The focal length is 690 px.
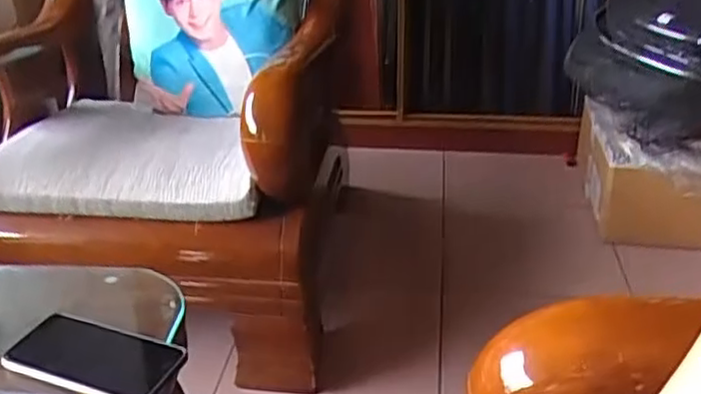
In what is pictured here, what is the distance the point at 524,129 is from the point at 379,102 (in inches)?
19.71

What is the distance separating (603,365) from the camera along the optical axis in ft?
1.716

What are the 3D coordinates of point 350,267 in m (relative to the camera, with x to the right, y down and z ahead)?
(0.001, 0.154, 1.493)

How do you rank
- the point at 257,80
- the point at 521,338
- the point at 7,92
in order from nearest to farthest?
the point at 521,338 → the point at 257,80 → the point at 7,92

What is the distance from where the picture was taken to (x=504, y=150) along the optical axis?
82.18 inches

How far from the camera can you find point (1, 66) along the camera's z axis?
4.336 feet

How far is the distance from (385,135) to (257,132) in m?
1.008

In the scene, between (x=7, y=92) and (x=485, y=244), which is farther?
(x=485, y=244)

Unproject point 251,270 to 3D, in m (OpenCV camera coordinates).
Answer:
(-0.175, 0.130, 1.216)

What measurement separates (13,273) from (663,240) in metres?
1.272

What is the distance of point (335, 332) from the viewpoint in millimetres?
1426

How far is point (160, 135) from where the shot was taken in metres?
1.494

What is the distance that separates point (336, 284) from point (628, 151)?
0.689 metres

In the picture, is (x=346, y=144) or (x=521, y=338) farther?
(x=346, y=144)

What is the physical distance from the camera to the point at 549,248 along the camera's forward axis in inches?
66.91

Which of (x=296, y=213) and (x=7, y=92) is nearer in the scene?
(x=296, y=213)

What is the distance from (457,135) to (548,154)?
303 millimetres

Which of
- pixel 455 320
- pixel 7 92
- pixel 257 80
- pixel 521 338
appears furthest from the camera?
pixel 455 320

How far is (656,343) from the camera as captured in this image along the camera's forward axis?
1.707 feet

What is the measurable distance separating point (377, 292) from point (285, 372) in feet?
1.038

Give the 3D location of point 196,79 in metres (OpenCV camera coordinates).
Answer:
(-0.321, -0.245, 1.429)

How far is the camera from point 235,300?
1201mm

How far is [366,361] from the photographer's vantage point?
1497 millimetres
